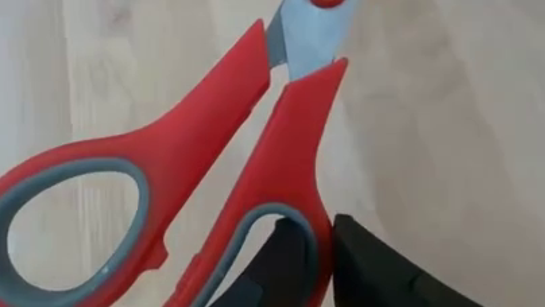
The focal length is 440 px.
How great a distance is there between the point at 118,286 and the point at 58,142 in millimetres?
163

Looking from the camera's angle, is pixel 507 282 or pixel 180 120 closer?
pixel 180 120

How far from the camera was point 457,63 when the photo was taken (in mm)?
166

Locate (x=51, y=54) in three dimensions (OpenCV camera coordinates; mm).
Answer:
(-132, -59, 259)

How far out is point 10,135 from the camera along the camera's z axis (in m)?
0.254

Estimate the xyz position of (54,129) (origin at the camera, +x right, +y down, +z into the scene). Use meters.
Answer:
(-0.121, -0.013, 0.241)

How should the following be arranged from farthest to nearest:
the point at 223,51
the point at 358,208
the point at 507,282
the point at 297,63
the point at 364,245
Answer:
the point at 223,51 > the point at 358,208 > the point at 507,282 > the point at 297,63 > the point at 364,245

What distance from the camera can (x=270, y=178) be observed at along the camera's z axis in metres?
0.105

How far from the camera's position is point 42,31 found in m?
0.268

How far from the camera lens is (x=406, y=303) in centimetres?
6.3

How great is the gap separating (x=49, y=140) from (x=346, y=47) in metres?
0.169

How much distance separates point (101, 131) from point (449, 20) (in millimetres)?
174

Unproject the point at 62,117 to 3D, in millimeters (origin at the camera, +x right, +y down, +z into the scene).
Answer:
(-117, -20, 241)

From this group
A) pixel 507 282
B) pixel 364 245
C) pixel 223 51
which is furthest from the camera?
pixel 223 51

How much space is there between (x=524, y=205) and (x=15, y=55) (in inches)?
11.33

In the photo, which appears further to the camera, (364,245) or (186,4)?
(186,4)

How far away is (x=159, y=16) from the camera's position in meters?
0.233

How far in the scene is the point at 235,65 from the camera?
0.351 ft

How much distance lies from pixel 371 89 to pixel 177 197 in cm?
10.3

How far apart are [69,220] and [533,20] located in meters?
0.224

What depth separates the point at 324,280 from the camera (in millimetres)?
96

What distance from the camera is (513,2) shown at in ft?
0.540

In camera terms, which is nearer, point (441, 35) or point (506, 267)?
point (506, 267)
